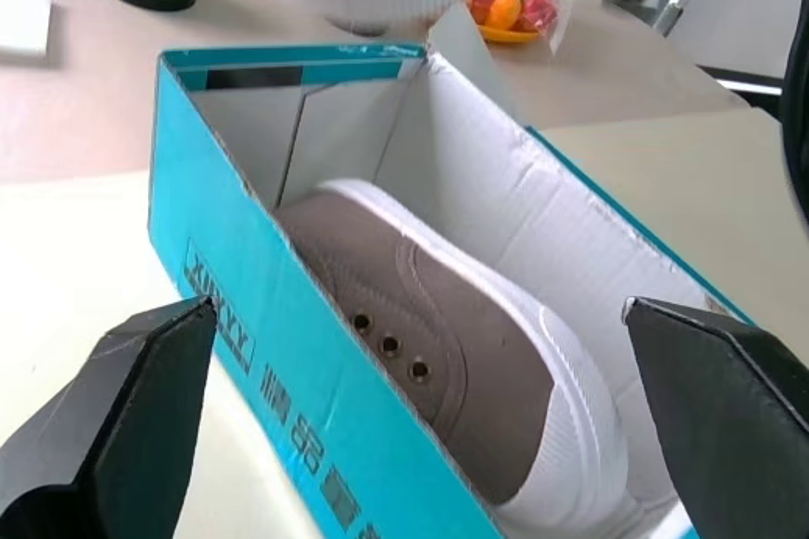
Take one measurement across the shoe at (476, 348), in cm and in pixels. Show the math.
Actual size ≈ 14.3 cm
Opposite edges: (347, 179), (605, 517)
Size in pixels = √((605 - 347)² + (517 - 179)²) = 425 px
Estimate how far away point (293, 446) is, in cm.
18.7
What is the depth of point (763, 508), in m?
0.07
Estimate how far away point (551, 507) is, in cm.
17.1
